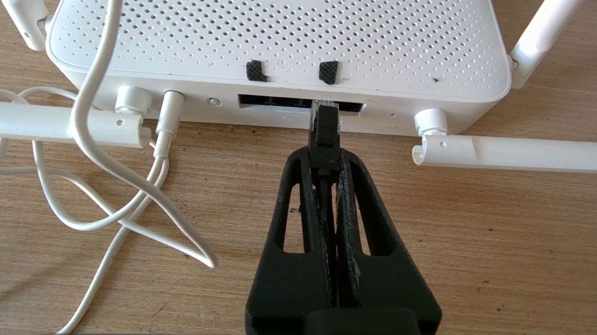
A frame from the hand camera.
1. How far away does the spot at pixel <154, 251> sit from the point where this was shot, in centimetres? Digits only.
14.3
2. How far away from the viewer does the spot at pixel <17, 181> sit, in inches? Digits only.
6.0
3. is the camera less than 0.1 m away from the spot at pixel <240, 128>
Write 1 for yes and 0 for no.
0
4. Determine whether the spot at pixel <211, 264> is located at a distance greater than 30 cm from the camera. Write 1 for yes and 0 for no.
0
